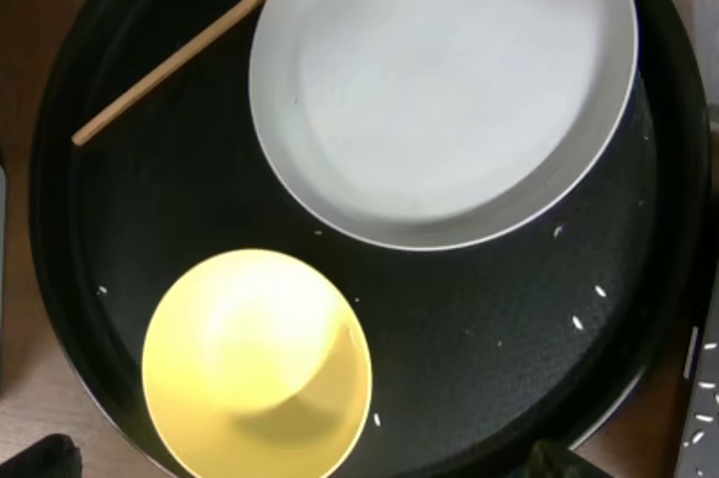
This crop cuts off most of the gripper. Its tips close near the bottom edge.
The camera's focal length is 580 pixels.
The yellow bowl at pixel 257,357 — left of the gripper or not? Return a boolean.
true
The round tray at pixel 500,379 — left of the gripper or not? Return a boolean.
false
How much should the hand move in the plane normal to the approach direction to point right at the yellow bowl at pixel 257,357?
Move 2.3cm to the left and 11.2cm down.
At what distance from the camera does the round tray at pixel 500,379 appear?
Depth: 28.7cm.
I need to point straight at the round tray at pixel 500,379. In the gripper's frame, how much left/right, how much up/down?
It's 9.9cm to the right and 10.4cm down in the gripper's frame.
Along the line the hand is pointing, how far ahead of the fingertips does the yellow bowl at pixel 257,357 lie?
That'd be 19.4cm.
